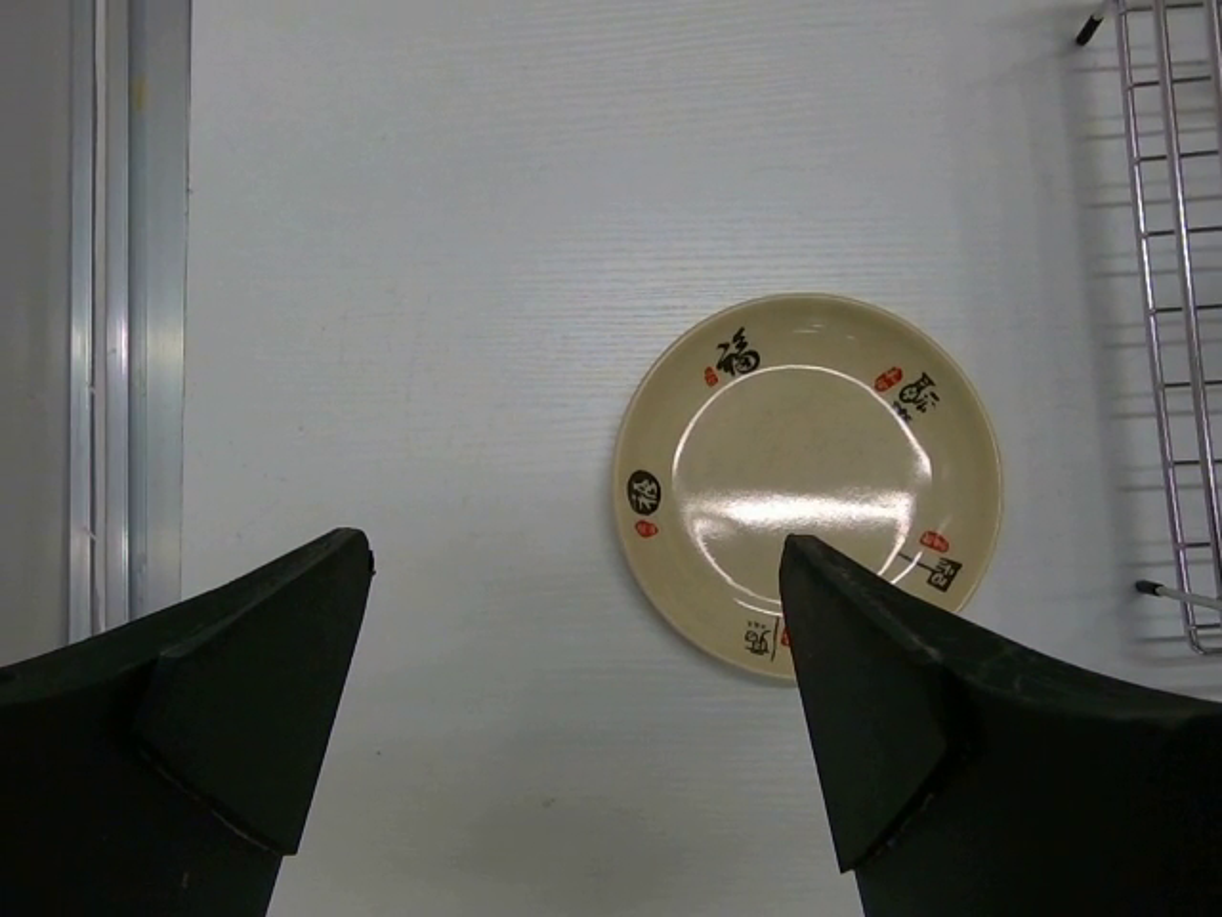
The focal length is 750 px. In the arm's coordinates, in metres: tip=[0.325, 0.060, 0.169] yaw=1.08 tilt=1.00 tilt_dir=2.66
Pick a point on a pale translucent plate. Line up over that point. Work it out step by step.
Pale translucent plate: pixel (804, 411)
Going straight down, the gripper lands at: (592, 551)
Gap right in the image ~ 0.087 m
Gap up in the image ~ 0.056 m
Image right, in the arm's axes = (cos(yaw), sin(yaw)) = (cos(1.08), sin(1.08)) = (0.471, 0.882)
Image up, in the arm's axes = (-sin(yaw), cos(yaw)) = (-0.882, 0.471)
Move = gap right * image right + gap up * image up = 0.087 * (0.471, 0.882) + 0.056 * (-0.882, 0.471) = (-0.008, 0.103) m
New position = tip + move = (0.325, 0.060) + (-0.008, 0.103) = (0.317, 0.163) m
Length of the move = sqrt((-0.008)**2 + 0.103**2) = 0.103 m
Lined up already (within 0.02 m)? 0.103 >= 0.02, so no
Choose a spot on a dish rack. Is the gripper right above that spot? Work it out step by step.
Dish rack: pixel (1169, 39)
Going straight down, the gripper lands at: (592, 551)
Gap right in the image ~ 0.229 m
Gap up in the image ~ 0.202 m
Image right, in the arm's axes = (cos(yaw), sin(yaw)) = (cos(1.08), sin(1.08)) = (0.471, 0.882)
Image up, in the arm's axes = (-sin(yaw), cos(yaw)) = (-0.882, 0.471)
Move = gap right * image right + gap up * image up = 0.229 * (0.471, 0.882) + 0.202 * (-0.882, 0.471) = (-0.070, 0.297) m
New position = tip + move = (0.325, 0.060) + (-0.070, 0.297) = (0.255, 0.357) m
Length of the move = sqrt((-0.070)**2 + 0.297**2) = 0.305 m
Lined up (within 0.02 m)? 0.305 >= 0.02, so no
